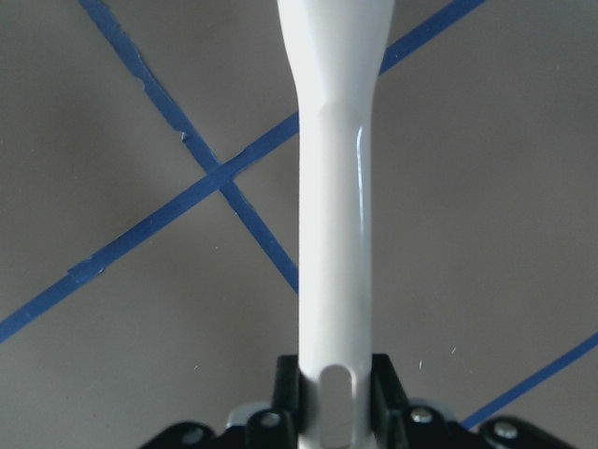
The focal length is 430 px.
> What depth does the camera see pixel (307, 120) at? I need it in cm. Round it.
14 centimeters
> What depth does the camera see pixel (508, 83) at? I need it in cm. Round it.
25 centimeters
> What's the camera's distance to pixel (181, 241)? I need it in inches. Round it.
10 inches
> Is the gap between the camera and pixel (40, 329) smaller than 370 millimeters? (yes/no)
yes
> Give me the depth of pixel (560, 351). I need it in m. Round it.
0.31 meters
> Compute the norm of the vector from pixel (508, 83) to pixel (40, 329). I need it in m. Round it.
0.31 meters
